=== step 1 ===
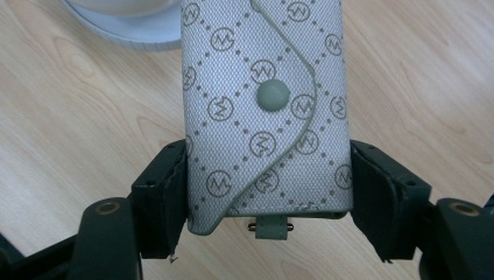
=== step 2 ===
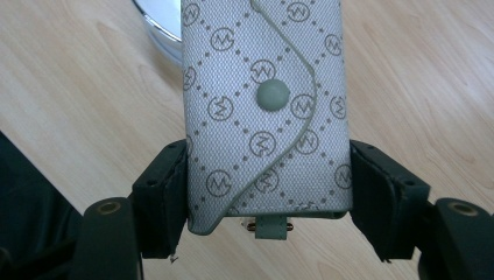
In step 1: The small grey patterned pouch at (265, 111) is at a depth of 8.3 cm.
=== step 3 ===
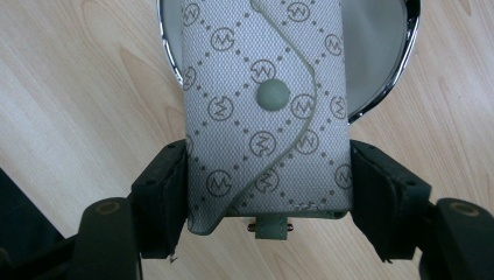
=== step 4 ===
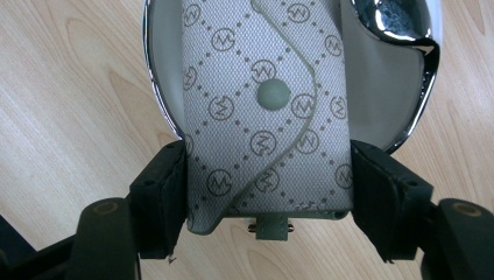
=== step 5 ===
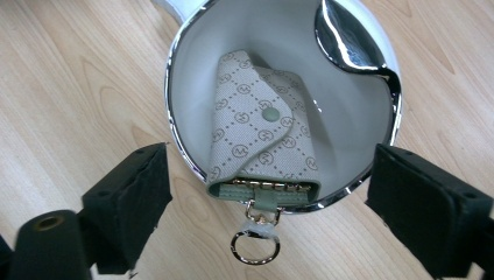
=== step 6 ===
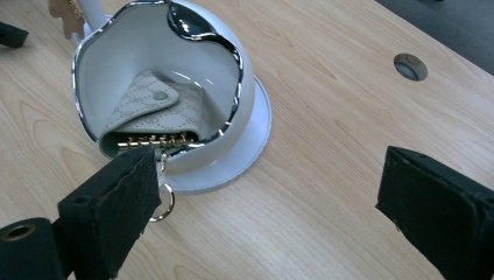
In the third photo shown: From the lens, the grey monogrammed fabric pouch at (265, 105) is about 8.2 cm away.
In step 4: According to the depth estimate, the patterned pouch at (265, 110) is 8.3 cm from the camera.
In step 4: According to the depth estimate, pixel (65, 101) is 18.2 cm from the camera.
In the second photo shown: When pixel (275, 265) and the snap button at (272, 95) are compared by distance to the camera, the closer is the snap button at (272, 95).
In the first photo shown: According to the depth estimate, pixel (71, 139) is 20.8 cm from the camera.
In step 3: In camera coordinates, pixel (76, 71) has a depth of 19.5 cm.
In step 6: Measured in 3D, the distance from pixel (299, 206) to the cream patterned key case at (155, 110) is 15.7 cm.
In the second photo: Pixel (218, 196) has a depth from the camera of 8.1 cm.
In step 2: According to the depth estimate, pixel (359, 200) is 8.5 cm from the camera.
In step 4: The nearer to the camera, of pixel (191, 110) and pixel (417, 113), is pixel (191, 110).
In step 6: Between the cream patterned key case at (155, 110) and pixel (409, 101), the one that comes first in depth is the cream patterned key case at (155, 110).
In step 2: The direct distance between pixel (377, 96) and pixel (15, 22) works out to 37.3 cm.
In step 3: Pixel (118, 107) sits 20.3 cm from the camera.
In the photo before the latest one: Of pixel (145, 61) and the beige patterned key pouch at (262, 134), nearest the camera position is the beige patterned key pouch at (262, 134).
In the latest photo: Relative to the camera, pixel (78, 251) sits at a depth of 6.0 cm.
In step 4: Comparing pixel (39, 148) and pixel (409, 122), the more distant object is pixel (39, 148).
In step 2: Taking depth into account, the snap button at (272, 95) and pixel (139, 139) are 20.0 cm apart.
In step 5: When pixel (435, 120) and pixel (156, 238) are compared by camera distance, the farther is pixel (435, 120).
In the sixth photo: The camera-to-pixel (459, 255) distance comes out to 6.4 cm.
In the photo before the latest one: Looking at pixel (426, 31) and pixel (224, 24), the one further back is pixel (426, 31).
